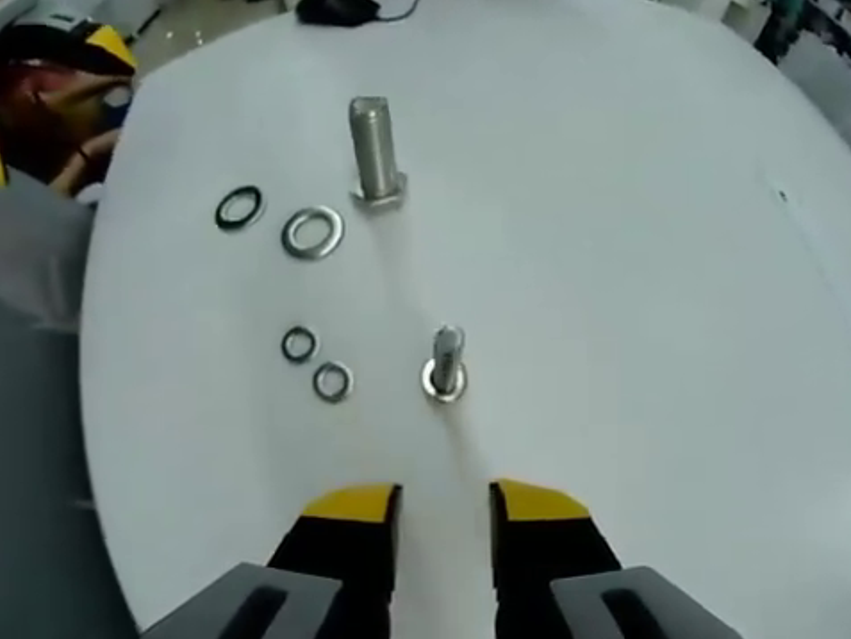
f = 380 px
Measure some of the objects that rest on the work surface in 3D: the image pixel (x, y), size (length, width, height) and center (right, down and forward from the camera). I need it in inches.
silver metal bolt: [382, 184], [1.1, 0.7, 2.7], [-1.0, -3.1, 7.0] in

